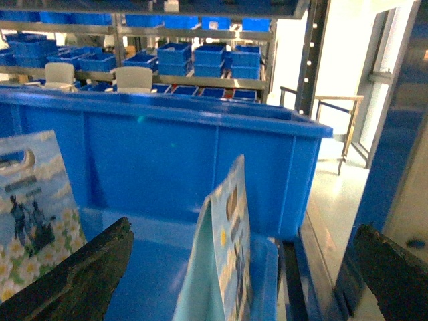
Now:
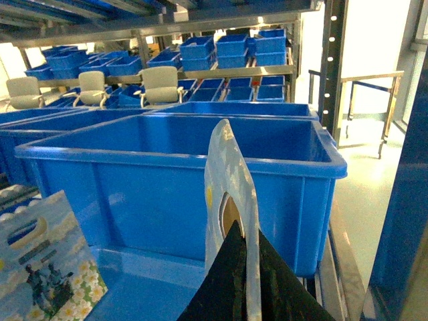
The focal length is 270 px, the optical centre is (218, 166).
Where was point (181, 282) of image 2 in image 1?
[166, 240]
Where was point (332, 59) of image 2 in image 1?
[309, 62]
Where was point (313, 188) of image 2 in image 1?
[302, 146]
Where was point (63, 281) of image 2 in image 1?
[45, 223]
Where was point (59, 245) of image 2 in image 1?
[44, 185]
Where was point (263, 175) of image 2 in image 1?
[257, 132]
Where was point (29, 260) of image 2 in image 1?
[15, 190]
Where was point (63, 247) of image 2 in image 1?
[49, 188]
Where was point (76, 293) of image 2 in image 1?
[57, 239]
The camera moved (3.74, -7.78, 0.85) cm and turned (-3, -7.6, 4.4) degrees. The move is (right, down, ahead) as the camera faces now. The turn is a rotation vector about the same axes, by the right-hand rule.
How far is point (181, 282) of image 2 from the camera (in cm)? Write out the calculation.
Same point in image 1: (166, 240)
Lens distortion: small
Corrected for the turn = (166, 240) rotated by (3, 7.6, -4.4) degrees = (208, 226)
Disparity in y = 226 - 282 = -56 px
Pixels from centre = 226 - 166 = 60 px
Depth = (focal length · move down - pixels from centre · move ahead) / disparity = (270 · (-7.78) - 60 · 0.85) / (-56) = (-2100.6 - 51) / (-56) = -2151.6 / (-56) = 38.4 cm
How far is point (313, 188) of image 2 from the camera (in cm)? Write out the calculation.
Same point in image 1: (302, 146)
Lens distortion: small
Corrected for the turn = (302, 146) rotated by (3, 7.6, -4.4) degrees = (341, 122)
Disparity in y = 122 - 188 = -66 px
Pixels from centre = 122 - 166 = -44 px
Depth = (focal length · move down - pixels from centre · move ahead) / disparity = (270 · (-7.78) - (-44) · 0.85) / (-66) = (-2100.6 - (-37.4)) / (-66) = -2063.2 / (-66) = 31.3 cm
